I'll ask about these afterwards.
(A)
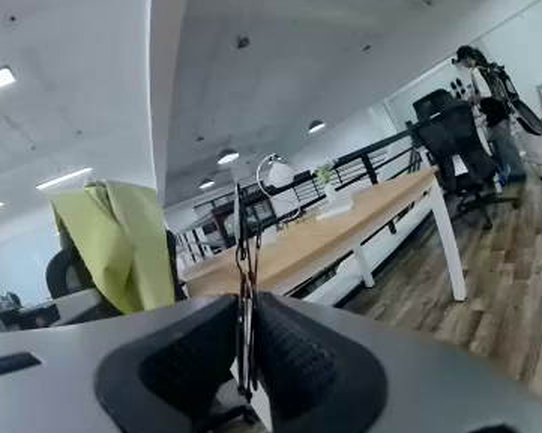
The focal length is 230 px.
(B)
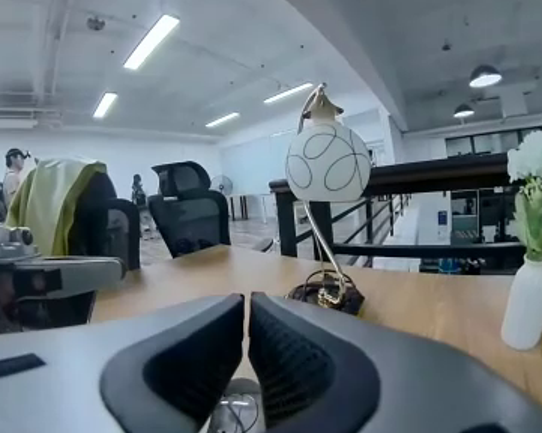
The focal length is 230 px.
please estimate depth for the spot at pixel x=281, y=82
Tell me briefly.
4.52 m or so.

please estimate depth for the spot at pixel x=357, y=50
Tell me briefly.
Estimated at 1.72 m.

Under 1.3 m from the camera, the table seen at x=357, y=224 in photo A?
Yes.

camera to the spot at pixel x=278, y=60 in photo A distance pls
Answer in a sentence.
It's about 3.58 m away.

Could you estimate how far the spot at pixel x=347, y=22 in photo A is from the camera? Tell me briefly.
Roughly 3.11 m.

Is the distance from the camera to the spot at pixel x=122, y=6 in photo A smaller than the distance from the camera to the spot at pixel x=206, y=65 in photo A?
Yes.

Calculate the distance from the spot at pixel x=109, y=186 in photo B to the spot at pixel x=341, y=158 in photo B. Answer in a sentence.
I'd say 0.78 m.

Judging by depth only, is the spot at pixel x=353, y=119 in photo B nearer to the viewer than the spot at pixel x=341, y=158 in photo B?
No.

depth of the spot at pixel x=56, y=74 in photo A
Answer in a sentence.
Its depth is about 1.84 m.

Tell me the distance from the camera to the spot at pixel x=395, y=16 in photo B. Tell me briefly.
Around 2.07 m.

